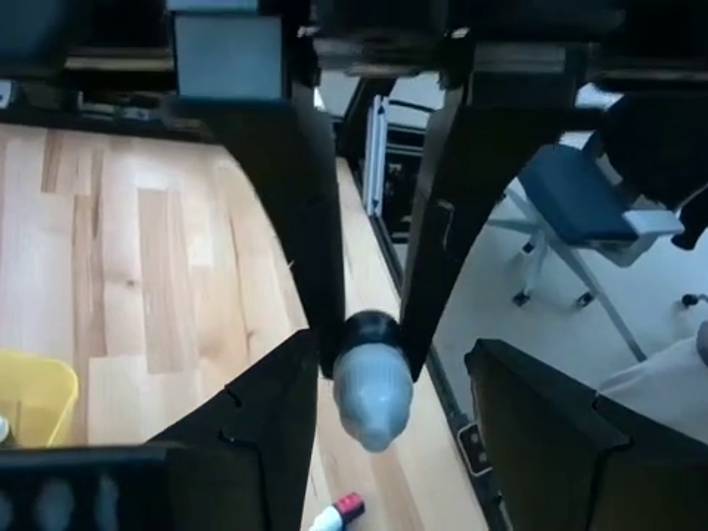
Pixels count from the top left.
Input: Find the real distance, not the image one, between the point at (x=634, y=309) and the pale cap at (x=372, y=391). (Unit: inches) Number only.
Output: 99.2
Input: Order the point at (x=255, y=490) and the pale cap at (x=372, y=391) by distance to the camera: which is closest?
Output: point at (x=255, y=490)
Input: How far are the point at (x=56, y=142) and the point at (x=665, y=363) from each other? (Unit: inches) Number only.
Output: 42.5
